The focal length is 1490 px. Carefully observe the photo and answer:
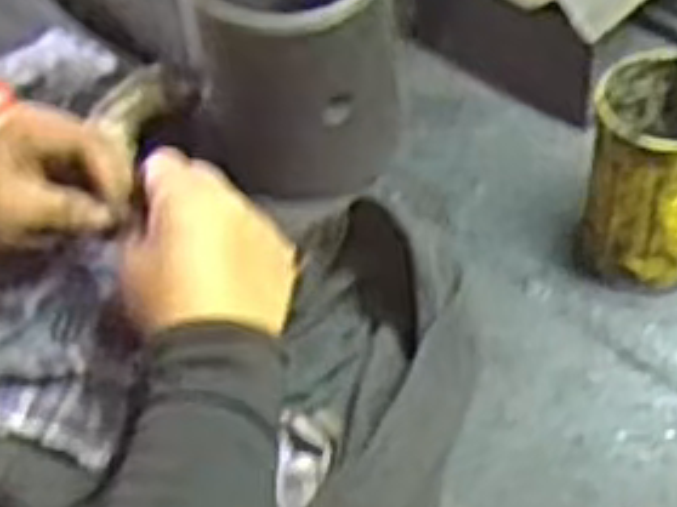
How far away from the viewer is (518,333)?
81.3cm

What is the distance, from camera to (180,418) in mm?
681

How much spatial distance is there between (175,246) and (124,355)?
0.322 ft

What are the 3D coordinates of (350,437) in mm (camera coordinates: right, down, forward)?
(6, 93, 757)

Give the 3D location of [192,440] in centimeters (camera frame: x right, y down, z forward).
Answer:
(-6.4, 8.3, 67.7)

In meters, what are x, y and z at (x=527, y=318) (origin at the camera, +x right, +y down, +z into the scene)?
(0.104, 0.036, 0.821)

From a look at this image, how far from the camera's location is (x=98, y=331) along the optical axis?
0.808m

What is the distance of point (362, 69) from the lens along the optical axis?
814 mm

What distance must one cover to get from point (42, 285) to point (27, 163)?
84 mm

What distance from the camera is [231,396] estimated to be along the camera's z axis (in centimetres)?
69.3

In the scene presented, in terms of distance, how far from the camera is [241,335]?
719 mm

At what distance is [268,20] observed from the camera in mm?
787

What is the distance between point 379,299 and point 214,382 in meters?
0.162

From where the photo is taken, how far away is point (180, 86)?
2.997 feet

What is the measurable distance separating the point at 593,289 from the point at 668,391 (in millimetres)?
81

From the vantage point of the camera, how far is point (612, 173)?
775mm
